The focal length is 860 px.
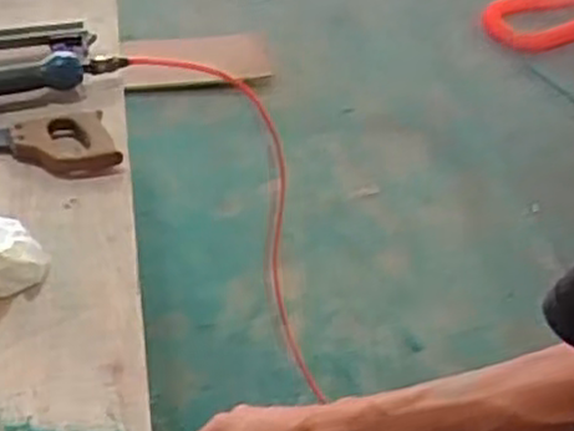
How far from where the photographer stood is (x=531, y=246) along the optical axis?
2132 millimetres

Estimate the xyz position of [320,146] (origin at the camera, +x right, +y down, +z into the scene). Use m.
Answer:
(0.086, -0.182, 2.302)

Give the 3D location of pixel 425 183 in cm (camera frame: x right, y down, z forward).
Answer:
(35.0, -8.0, 225.7)

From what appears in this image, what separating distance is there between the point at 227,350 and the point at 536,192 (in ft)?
3.08

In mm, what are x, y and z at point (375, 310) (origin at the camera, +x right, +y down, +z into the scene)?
(194, 213, 1945)

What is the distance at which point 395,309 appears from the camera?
195.7cm

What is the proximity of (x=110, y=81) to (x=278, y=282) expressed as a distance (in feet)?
3.04

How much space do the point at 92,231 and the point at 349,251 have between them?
119.7 centimetres

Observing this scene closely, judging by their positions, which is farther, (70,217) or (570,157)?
(570,157)

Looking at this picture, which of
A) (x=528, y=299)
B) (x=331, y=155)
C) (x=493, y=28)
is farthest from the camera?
(x=493, y=28)

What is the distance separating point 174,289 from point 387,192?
0.63 metres

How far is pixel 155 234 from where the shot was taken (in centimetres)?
195.5

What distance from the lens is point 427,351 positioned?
6.172 ft

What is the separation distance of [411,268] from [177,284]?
0.56 metres

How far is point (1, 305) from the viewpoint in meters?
0.82

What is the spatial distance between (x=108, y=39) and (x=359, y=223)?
1096mm

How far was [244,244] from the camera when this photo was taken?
1.97 metres

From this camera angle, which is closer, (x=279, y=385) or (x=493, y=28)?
(x=279, y=385)

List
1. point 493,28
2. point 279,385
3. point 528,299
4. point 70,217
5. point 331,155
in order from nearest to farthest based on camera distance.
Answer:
point 70,217 → point 279,385 → point 528,299 → point 331,155 → point 493,28

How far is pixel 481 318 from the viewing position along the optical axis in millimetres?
1950

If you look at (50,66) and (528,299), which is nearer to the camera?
(50,66)

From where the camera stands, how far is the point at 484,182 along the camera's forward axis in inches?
89.61

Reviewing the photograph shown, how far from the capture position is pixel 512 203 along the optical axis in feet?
7.29
